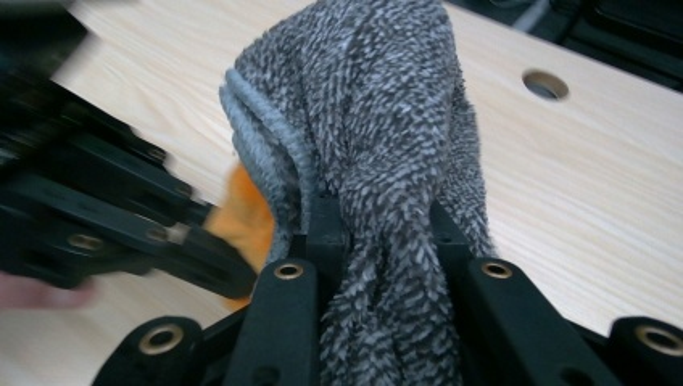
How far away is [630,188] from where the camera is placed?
0.994 ft

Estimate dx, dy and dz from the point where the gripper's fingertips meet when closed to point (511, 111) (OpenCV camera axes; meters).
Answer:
(0.159, -0.087, 0.232)

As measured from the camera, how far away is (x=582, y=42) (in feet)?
3.640

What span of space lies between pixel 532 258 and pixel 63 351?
30.5 centimetres

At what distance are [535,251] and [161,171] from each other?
25.2 cm

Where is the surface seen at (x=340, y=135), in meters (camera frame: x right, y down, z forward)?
(0.000, -0.014, 0.088)

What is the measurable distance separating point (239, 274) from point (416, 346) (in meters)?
0.091

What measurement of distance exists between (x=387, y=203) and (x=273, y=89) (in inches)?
1.95

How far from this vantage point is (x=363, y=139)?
0.276 feet

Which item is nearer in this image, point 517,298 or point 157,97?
point 517,298

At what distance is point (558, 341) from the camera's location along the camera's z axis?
0.052 m

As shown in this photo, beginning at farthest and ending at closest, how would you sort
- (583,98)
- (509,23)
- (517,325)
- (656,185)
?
(509,23)
(583,98)
(656,185)
(517,325)

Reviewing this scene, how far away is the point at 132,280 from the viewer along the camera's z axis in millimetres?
220

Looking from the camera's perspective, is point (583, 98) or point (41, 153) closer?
point (41, 153)

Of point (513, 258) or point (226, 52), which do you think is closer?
point (513, 258)

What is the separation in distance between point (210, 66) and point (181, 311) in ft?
0.766

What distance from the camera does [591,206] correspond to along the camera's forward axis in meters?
0.287

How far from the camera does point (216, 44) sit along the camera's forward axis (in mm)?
358

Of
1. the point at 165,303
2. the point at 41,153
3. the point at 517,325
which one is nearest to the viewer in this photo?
the point at 517,325

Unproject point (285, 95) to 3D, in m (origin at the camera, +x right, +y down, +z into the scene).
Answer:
(-0.015, -0.027, 0.097)

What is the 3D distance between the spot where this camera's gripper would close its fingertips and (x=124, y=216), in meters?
0.085

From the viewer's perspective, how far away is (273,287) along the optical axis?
2.65 inches

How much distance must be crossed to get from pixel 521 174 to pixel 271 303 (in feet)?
0.956

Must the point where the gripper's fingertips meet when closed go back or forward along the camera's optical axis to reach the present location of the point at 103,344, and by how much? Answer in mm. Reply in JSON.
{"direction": "forward", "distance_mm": 86}

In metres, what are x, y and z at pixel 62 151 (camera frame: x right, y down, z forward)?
(-0.102, -0.015, 0.127)

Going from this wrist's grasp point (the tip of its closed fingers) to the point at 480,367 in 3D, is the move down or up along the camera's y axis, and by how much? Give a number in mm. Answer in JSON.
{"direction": "down", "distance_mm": 25}

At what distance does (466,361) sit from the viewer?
0.218 feet
